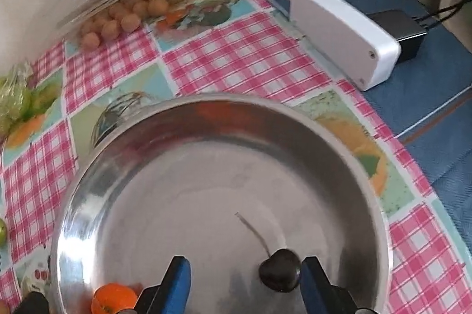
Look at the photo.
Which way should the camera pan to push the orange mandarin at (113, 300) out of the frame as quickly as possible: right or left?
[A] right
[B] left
[A] right
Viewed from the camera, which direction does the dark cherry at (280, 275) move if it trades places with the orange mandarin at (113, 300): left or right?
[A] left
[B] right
[A] left
